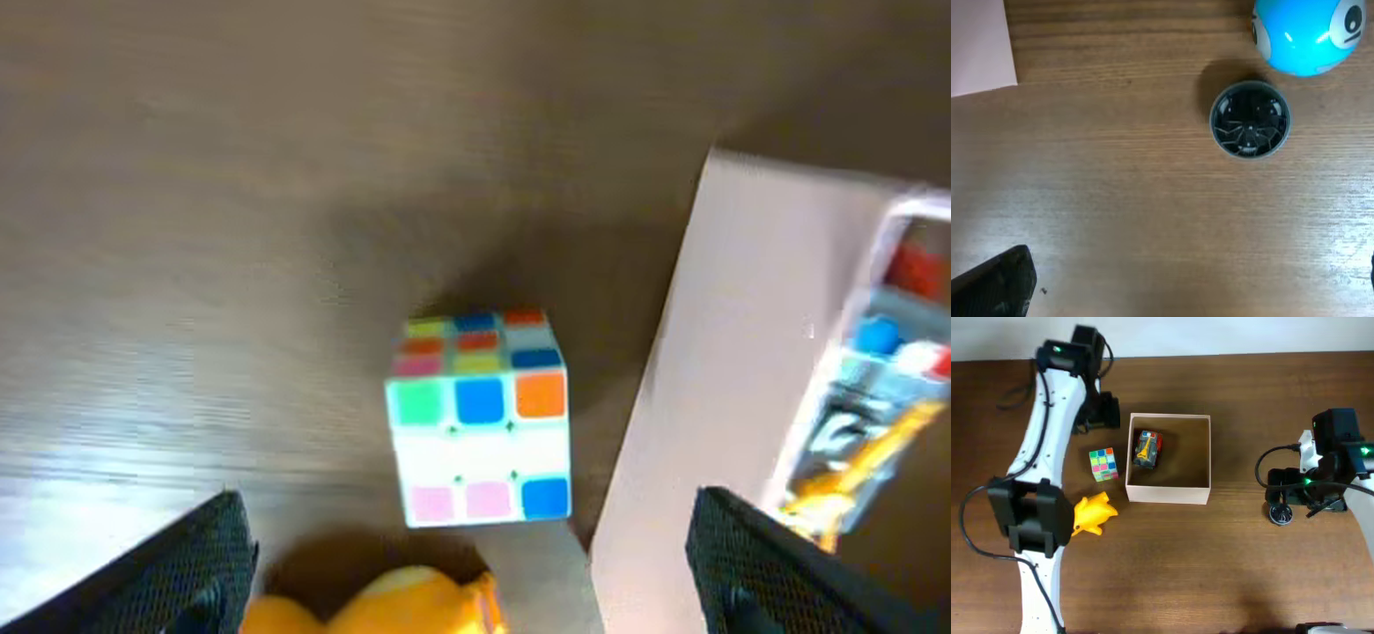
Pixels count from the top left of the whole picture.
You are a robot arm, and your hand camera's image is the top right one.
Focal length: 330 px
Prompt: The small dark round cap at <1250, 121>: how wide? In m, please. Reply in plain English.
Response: The real-world width of the small dark round cap at <1250, 121> is close to 0.05 m.

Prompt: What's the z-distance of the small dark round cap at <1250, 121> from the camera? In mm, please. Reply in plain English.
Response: The small dark round cap at <1250, 121> is at a depth of 211 mm.

